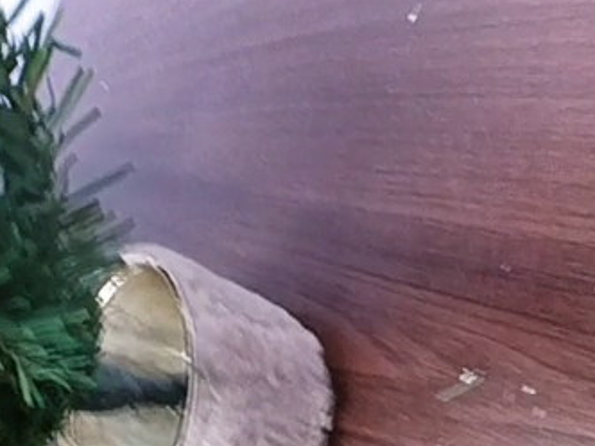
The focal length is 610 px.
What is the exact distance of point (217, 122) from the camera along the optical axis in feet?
1.087

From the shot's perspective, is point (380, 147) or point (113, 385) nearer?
point (113, 385)

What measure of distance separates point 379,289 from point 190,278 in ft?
0.225

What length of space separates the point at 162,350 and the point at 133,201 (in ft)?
0.560

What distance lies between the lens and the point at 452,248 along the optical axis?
0.666 ft

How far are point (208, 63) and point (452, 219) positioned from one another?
0.687 ft

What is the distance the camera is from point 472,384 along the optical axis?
0.600 feet

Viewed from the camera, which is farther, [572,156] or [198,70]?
[198,70]

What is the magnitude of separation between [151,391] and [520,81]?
0.568ft

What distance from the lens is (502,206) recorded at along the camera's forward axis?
7.63 inches

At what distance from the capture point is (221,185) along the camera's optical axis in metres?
0.312

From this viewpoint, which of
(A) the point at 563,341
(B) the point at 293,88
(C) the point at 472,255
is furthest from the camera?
(B) the point at 293,88

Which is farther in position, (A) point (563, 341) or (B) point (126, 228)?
(B) point (126, 228)

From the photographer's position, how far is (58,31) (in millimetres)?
646

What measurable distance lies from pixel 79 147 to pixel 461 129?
355 millimetres

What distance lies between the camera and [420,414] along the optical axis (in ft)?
0.631

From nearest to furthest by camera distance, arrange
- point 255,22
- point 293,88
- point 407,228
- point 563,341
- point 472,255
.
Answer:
point 563,341, point 472,255, point 407,228, point 293,88, point 255,22

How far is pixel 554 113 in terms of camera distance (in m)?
0.188

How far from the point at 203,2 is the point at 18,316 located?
312mm

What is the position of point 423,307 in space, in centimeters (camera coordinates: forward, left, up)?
(20.4, -4.3, -2.9)

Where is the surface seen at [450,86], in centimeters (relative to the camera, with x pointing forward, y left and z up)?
(22.3, -5.8, 5.2)

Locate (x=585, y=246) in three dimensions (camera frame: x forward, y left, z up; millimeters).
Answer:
(169, -86, -6)

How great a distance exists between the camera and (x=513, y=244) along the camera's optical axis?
18.7 cm
